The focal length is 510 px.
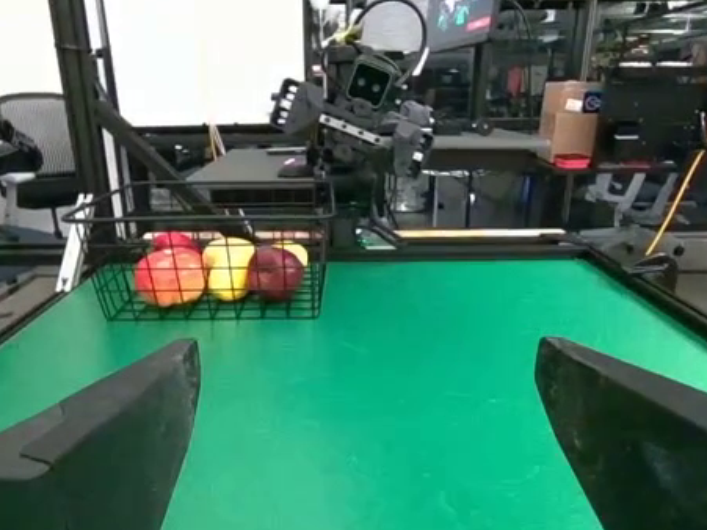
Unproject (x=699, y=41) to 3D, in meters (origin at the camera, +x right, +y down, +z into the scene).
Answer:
(2.120, -1.370, 3.212)

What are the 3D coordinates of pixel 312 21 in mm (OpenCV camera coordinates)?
(-273, -1616, 3378)

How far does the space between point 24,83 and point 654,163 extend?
11.565ft

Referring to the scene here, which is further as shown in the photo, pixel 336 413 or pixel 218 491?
pixel 336 413

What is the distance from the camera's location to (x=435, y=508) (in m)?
0.311

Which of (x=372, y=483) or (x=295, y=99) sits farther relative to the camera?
(x=295, y=99)

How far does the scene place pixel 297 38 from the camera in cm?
322.1

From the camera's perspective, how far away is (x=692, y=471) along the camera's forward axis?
6.9 cm

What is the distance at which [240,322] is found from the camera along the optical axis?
56.0cm

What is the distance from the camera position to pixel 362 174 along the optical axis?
2.376 ft

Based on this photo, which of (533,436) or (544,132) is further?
(544,132)

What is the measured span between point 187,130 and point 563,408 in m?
3.518

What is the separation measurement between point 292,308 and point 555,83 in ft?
7.712

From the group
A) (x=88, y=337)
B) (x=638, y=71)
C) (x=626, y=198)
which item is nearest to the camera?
(x=88, y=337)

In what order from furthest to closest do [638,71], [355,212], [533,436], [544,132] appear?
[544,132] > [638,71] > [355,212] > [533,436]

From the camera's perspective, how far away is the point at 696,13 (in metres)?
3.216

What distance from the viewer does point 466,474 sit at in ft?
1.115

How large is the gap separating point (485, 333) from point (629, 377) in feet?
1.534

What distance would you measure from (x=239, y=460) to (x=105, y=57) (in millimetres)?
3447

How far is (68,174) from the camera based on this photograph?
3.136 metres

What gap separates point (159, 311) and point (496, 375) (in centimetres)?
37.9

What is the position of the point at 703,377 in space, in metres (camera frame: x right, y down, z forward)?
(0.309, 0.099, 0.459)

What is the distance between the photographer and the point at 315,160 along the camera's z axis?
0.730 m
